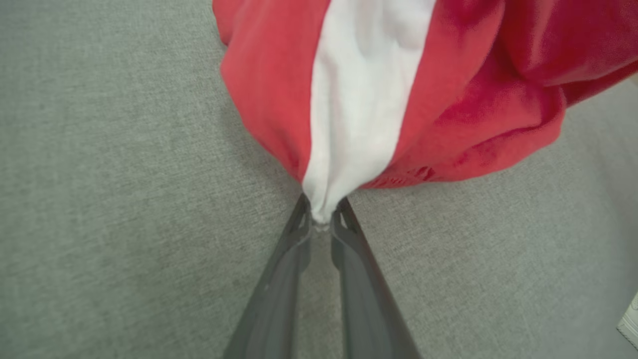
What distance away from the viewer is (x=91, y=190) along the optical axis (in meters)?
0.088

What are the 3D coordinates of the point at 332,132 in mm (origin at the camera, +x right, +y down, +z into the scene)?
(5, -13, 77)

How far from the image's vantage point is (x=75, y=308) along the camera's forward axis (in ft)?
0.241

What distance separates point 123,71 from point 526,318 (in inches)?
9.08

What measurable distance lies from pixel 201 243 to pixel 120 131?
0.060m

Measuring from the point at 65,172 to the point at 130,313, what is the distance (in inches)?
2.31

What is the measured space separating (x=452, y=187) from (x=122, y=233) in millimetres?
151

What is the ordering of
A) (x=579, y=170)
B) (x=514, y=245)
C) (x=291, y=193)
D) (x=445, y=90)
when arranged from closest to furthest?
(x=445, y=90) < (x=291, y=193) < (x=514, y=245) < (x=579, y=170)

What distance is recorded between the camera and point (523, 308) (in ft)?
0.379

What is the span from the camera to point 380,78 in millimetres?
74

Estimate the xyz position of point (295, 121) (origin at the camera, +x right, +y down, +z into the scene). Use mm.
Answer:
(-7, -16, 77)

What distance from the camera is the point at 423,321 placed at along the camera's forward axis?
100mm

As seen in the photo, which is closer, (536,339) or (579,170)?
(536,339)

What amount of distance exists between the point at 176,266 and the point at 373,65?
9.5 centimetres

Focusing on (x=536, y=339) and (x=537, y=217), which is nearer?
(x=536, y=339)

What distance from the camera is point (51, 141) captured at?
0.302 feet

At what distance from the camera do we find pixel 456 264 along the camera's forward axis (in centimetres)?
11.4

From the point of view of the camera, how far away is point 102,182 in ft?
0.295

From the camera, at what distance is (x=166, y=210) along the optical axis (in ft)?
0.299

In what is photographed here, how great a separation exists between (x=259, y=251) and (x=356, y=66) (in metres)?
0.074

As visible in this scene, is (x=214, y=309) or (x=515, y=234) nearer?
(x=214, y=309)

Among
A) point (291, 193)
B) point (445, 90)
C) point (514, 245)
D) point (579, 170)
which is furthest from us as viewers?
point (579, 170)

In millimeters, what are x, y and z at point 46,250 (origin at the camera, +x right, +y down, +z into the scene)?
(-91, 26, 77)
